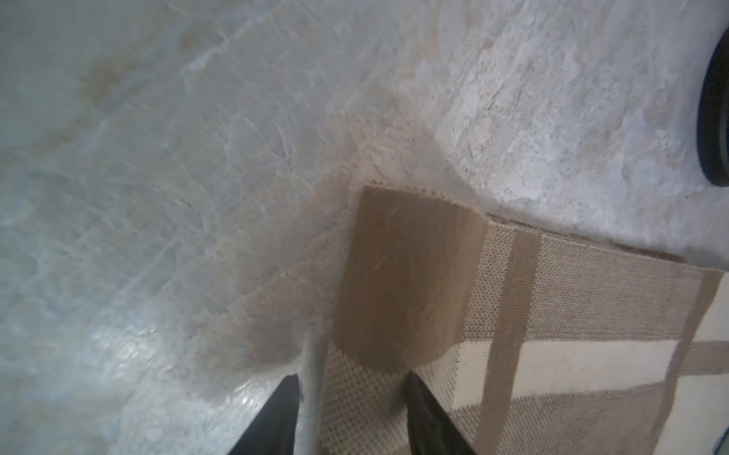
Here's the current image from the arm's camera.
For the next grasp on the plaid scarf at pixel column 552, row 299, shift left or shift right?

right

Along the approach direction, how far is the plaid scarf at pixel column 552, row 299 past the fingertips? Use mm. Write numbers in words.

fifty-four millimetres

